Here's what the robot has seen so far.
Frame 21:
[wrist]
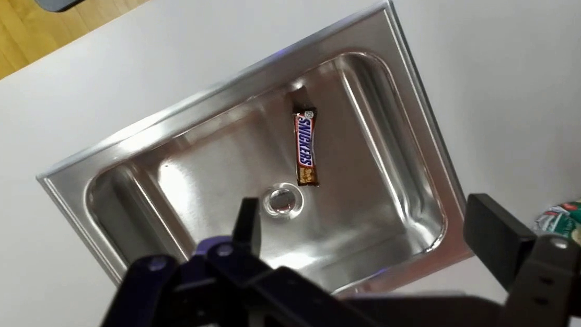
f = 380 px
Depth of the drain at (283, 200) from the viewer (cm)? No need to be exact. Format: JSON {"value_cm": 62}
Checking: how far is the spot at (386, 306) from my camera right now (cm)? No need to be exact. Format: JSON {"value_cm": 9}
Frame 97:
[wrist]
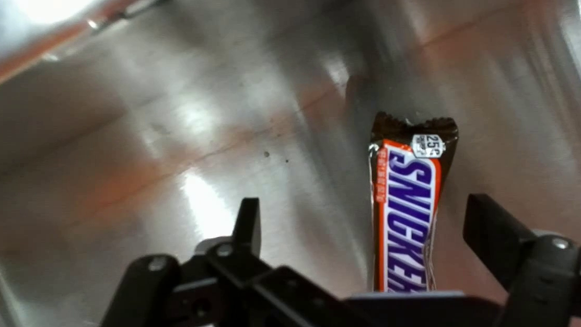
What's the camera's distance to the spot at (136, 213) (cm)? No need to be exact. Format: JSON {"value_cm": 21}
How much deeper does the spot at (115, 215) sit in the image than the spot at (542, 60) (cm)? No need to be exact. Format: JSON {"value_cm": 4}
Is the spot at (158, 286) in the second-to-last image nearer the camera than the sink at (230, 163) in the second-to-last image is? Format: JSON {"value": true}
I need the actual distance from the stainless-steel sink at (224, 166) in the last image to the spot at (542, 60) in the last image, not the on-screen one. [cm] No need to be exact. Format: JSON {"value_cm": 15}
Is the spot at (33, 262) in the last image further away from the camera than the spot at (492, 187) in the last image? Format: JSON {"value": true}
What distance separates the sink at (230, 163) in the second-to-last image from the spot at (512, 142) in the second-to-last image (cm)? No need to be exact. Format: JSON {"value_cm": 41}
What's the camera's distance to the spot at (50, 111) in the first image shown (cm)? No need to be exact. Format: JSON {"value_cm": 45}
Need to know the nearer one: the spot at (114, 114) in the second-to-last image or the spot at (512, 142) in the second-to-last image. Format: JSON {"value": "spot at (114, 114) in the second-to-last image"}
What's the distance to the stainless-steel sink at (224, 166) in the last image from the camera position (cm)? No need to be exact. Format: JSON {"value_cm": 19}
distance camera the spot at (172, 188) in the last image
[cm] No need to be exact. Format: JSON {"value_cm": 20}
